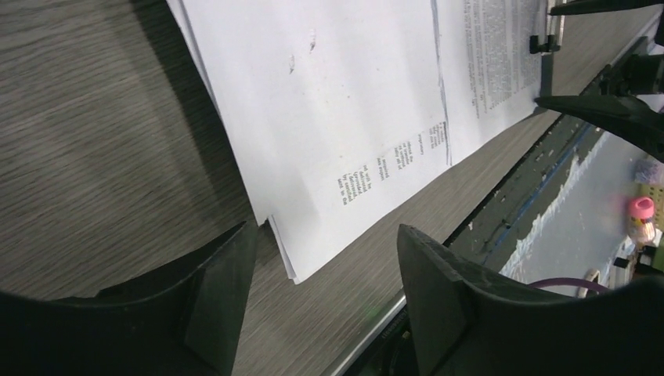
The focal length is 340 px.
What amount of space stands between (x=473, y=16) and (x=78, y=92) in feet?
0.818

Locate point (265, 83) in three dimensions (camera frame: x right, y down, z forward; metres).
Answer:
(-0.031, -0.048, 0.156)

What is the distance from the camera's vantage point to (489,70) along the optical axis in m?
0.274

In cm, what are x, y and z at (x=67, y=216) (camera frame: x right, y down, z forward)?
(-11.2, 1.2, 14.2)

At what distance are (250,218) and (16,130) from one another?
0.107 m

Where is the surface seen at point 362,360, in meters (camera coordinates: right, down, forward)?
(0.025, 0.142, 0.278)

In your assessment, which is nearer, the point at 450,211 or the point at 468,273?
the point at 468,273

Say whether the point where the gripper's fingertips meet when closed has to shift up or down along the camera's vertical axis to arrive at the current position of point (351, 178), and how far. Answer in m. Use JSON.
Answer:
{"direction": "up", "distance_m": 0.024}

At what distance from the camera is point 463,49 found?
24.7 centimetres

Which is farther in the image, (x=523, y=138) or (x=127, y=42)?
(x=523, y=138)

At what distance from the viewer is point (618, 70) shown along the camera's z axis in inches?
20.88

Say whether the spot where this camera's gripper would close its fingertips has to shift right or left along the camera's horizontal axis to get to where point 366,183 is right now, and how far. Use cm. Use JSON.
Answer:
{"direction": "right", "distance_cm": 2.4}

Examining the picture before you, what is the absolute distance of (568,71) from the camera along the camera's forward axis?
17.18 inches

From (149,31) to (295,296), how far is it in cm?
17.1

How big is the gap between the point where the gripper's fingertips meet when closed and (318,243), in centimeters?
4.5

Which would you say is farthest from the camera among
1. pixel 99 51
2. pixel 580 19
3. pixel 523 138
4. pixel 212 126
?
pixel 580 19

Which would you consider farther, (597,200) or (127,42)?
(597,200)

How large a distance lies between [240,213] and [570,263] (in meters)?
0.628

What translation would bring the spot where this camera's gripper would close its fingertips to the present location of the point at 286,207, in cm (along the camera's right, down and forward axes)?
(-2.0, -0.8, 2.6)

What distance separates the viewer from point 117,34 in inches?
5.52

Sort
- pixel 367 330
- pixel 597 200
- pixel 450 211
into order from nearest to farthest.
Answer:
1. pixel 367 330
2. pixel 450 211
3. pixel 597 200

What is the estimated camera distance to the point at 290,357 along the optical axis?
0.234 m

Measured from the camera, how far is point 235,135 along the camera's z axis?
0.151m

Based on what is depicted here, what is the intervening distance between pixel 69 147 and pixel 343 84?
130 millimetres

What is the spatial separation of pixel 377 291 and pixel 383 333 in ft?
0.134

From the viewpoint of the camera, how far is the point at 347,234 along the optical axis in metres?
0.206

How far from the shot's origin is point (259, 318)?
212mm
